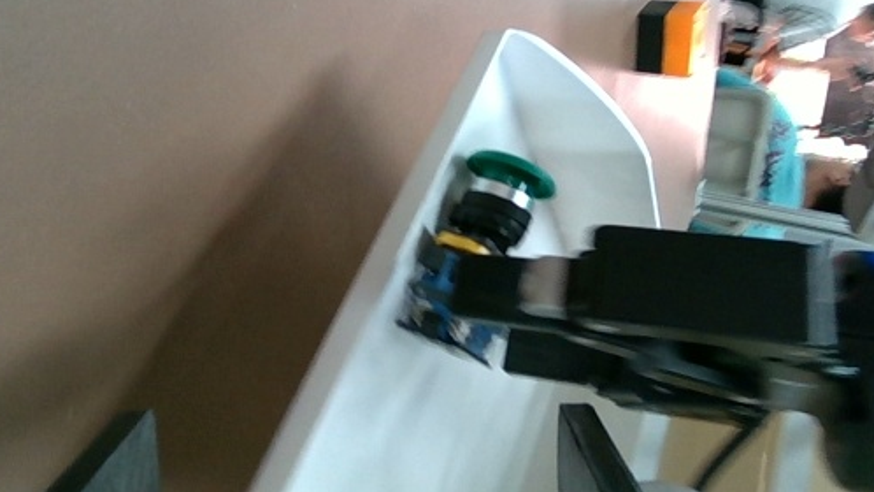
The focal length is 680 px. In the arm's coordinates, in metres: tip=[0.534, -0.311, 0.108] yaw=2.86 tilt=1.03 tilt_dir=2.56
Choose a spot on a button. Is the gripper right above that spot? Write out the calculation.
Button: at (508, 176)
Going straight down, the gripper lands at: (69, 294)
Gap right in the image ≈ 0.146 m
Gap up in the image ≈ 0.011 m
Image right, in the arm's axes = (cos(yaw), sin(yaw)) = (cos(2.86), sin(2.86)) = (-0.961, 0.278)
Image up, in the arm's axes = (-sin(yaw), cos(yaw)) = (-0.278, -0.961)
Move = gap right * image right + gap up * image up = 0.146 * (-0.961, 0.278) + 0.011 * (-0.278, -0.961) = (-0.143, 0.030) m
New position = tip + move = (0.534, -0.311) + (-0.143, 0.030) = (0.391, -0.281) m
Distance to move = sqrt((-0.143)^2 + 0.030^2) = 0.146 m
Lined up (within 0.02 m)? 0.146 >= 0.02, so no
